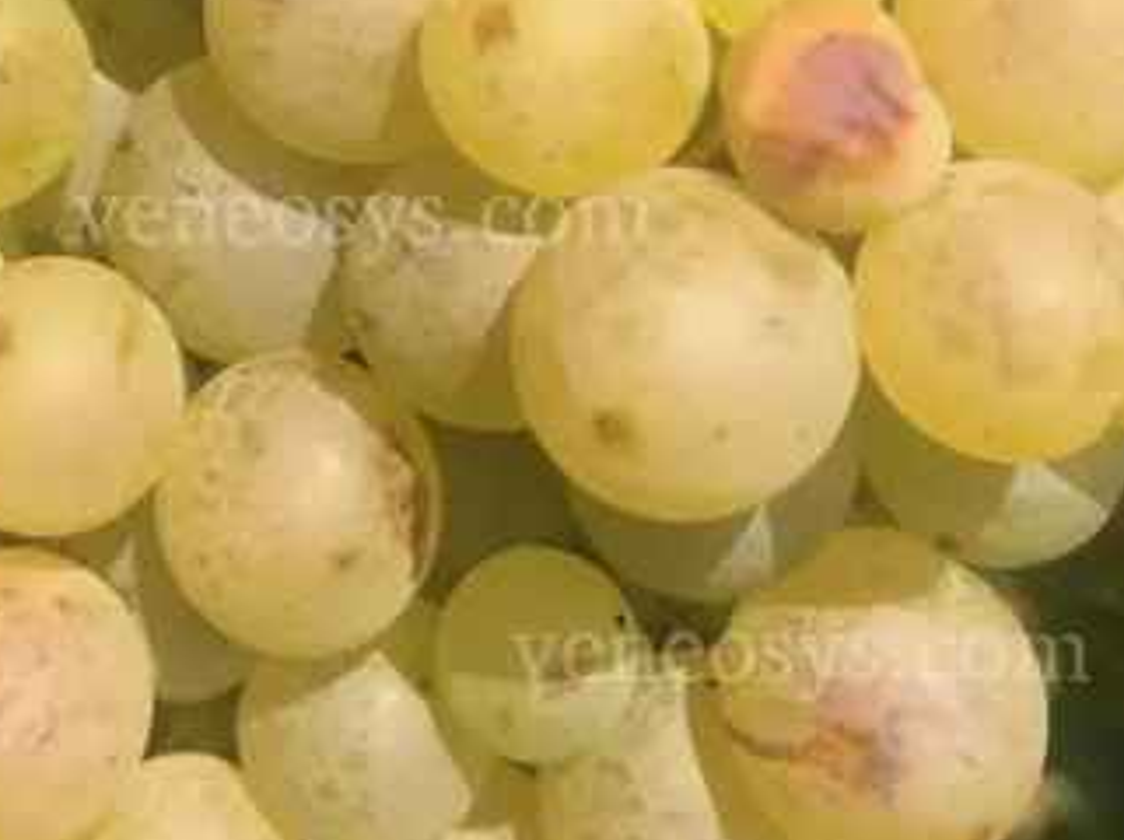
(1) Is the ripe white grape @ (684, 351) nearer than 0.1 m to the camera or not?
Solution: No
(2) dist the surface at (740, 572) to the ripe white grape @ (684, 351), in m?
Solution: 0.019 m
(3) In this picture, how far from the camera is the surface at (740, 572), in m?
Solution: 0.237 m
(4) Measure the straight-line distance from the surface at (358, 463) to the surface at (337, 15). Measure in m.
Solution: 0.022 m
